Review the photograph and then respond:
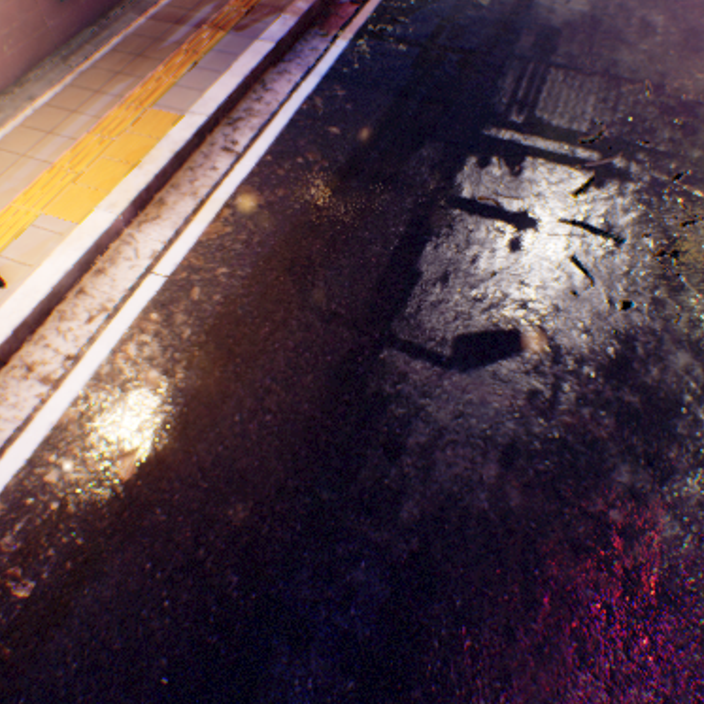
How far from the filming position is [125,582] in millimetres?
3533

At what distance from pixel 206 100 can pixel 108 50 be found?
160 centimetres

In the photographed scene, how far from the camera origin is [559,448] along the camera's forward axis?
3.77 metres

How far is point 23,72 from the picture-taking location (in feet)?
19.2

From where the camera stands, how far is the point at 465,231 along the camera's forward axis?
476 cm

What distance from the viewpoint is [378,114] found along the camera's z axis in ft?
18.5

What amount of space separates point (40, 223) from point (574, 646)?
4617 mm

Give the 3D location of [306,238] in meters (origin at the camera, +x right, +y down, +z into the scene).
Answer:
(-0.36, -0.94, 4.81)

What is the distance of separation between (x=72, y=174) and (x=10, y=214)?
59cm

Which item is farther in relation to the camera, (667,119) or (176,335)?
(667,119)

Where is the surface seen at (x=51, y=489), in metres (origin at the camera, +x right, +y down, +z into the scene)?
(-1.79, 0.78, 3.83)

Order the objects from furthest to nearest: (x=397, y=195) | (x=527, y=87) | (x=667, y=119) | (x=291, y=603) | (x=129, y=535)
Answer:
1. (x=527, y=87)
2. (x=667, y=119)
3. (x=397, y=195)
4. (x=129, y=535)
5. (x=291, y=603)

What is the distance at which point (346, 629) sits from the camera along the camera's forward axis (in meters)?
3.34

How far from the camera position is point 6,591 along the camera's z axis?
3547 millimetres

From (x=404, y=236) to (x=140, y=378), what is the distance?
222 cm

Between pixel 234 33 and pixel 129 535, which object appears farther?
pixel 234 33

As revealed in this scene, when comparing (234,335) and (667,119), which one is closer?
(234,335)

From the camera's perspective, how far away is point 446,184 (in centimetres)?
506

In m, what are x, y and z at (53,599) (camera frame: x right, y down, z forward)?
(-1.58, 1.27, 3.51)

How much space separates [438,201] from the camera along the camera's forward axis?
4955 millimetres

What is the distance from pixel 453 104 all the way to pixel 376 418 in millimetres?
3444

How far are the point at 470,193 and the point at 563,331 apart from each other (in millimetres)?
1507

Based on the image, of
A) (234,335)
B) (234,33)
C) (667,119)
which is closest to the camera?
(234,335)
